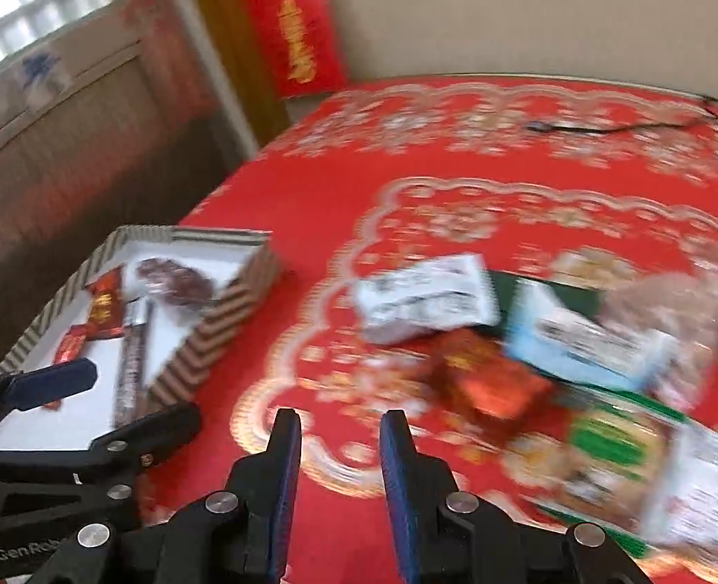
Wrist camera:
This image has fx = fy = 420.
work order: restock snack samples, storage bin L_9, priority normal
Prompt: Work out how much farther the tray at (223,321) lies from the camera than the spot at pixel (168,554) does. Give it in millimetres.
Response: 221 millimeters.

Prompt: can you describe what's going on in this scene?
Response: a robot's black gripper is reaching over a surface covered in a patterned red cloth, with another gripper partly in view at the left. small wrapped items are piled on the right, and a striped-edge container on the left holds a few more things. the picture is a bit blurry, and a black cable lies near the back.

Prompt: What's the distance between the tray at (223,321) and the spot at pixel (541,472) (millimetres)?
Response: The distance is about 218 millimeters.

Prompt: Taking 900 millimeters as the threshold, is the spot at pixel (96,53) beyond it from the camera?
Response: nope

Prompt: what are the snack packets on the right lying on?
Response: they're lying on a red cloth with a gold and white floral pattern.

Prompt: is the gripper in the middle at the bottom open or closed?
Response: open

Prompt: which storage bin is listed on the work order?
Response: the work order lists storage bin L_9.

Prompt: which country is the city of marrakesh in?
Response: marrakesh is in morocco.

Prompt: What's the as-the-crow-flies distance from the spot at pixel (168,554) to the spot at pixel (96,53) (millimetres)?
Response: They're about 676 millimeters apart.

